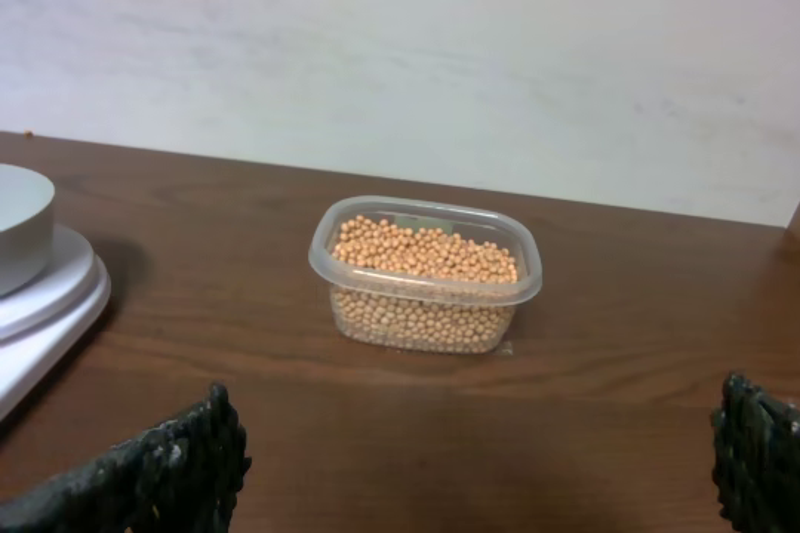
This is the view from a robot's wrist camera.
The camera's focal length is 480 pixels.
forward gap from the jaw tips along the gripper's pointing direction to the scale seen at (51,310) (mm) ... 171
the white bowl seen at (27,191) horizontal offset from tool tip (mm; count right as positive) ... -283
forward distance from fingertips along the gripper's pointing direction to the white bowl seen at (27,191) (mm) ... 221
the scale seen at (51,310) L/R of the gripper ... left
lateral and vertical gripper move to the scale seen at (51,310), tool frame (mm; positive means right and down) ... [-248, 71]
